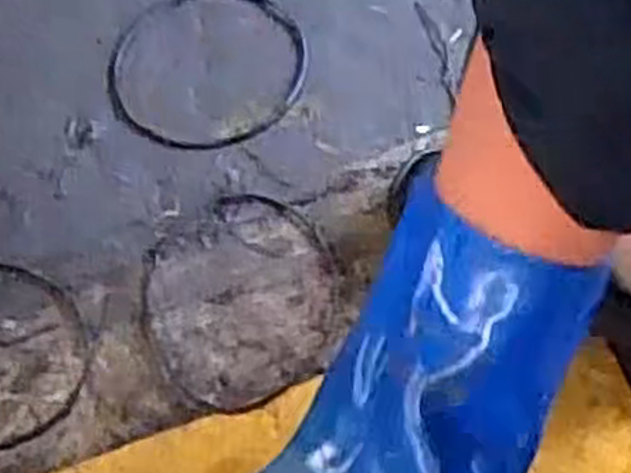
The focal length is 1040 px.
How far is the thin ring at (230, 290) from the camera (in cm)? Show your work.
Edges: (243, 192), (243, 412)
Actual size ~ 15.7 cm
Apparent size = 412 - 192 = 220 px
Depth = focal length * actual size / apparent size = 1040 * 15.7 / 220 = 74.2 cm
